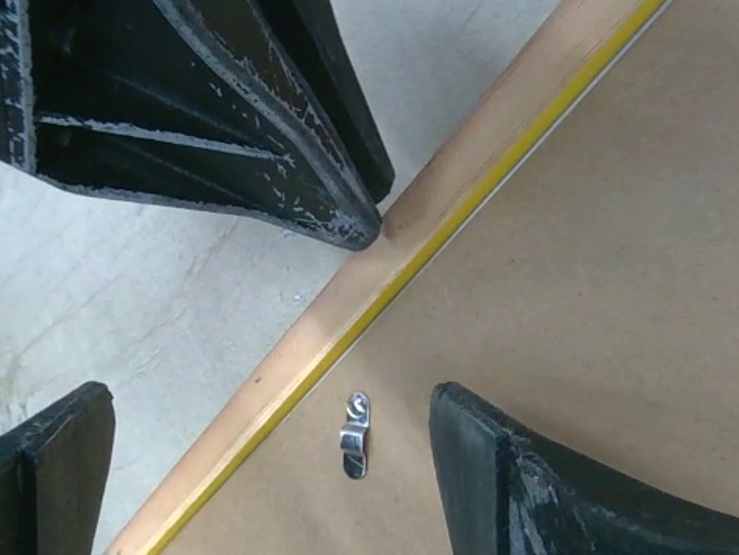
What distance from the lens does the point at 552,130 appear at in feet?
0.54

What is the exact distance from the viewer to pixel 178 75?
0.426 feet

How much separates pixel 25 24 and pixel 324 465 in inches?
5.45

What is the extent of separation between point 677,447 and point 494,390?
0.04 meters

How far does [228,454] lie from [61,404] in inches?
3.86

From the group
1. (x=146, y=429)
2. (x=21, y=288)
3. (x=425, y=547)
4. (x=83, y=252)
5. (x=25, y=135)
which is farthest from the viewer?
(x=21, y=288)

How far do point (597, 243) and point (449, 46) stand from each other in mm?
72

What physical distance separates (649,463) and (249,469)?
118mm

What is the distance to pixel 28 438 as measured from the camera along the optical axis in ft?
0.32

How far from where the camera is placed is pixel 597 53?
15.5cm

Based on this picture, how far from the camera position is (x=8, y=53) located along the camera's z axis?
0.357ft

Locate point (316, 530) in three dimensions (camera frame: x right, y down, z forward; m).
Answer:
(-0.016, 0.075, 0.195)

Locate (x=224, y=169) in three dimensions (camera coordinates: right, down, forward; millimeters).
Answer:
(-33, -24, 153)

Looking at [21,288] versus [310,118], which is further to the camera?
[21,288]

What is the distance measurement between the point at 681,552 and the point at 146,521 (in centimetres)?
21.2

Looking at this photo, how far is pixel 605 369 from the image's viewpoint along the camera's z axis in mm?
156

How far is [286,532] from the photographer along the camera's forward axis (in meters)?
0.20

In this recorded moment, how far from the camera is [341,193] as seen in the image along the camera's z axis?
15.1 cm

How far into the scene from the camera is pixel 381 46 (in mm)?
208

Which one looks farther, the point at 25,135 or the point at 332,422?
the point at 332,422

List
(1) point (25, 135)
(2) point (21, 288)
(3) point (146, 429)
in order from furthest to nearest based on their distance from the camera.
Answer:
1. (2) point (21, 288)
2. (3) point (146, 429)
3. (1) point (25, 135)

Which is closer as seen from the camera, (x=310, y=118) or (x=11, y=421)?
(x=310, y=118)

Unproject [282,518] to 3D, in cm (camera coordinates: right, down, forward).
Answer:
(-2.7, 7.4, 20.3)
